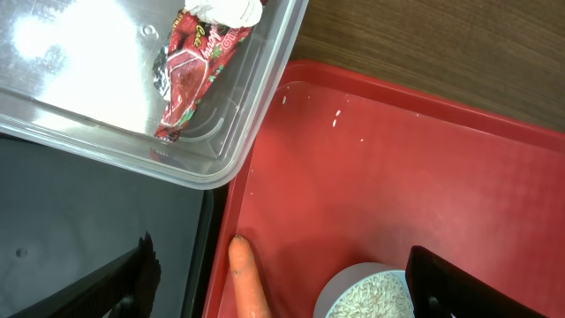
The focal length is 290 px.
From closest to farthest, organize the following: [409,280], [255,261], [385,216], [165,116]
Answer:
1. [409,280]
2. [165,116]
3. [255,261]
4. [385,216]

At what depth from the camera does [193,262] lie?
236mm

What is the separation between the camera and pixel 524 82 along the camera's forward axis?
29.4cm

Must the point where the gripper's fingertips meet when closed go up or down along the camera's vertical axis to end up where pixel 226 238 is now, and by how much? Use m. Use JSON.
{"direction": "down", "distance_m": 0.029}

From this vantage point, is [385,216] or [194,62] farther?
[385,216]

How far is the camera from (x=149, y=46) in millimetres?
224

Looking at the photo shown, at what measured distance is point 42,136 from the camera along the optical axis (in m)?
0.125

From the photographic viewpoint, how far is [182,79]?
0.714 ft

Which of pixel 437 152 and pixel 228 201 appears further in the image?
pixel 437 152

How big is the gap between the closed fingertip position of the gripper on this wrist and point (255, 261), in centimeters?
16.2

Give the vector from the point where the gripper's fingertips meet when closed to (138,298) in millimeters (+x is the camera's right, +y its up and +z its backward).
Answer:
(-42, -7, 11)

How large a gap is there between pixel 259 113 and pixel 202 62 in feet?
0.373

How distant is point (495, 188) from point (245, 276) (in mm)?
261

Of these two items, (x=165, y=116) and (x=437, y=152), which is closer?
(x=165, y=116)

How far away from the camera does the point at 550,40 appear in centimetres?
29.8

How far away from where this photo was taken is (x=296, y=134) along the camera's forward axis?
249 millimetres

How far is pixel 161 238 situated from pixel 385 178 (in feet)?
0.662

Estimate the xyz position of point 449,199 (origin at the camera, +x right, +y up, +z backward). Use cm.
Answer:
(16.4, -3.8, -27.8)

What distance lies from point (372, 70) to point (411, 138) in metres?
0.074

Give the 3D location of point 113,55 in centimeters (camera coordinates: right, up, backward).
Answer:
(-13.1, 8.2, -22.0)

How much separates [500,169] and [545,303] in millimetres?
155

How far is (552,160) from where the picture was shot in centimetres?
29.9

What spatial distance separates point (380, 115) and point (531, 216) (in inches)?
7.93

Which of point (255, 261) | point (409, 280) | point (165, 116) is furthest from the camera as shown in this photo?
point (255, 261)

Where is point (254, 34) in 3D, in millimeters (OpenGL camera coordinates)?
(-23, 105, -238)

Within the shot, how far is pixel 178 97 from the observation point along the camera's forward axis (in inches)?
8.53

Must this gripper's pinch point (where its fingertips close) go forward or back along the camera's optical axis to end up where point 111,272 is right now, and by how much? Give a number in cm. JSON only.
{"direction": "back", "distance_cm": 2.2}
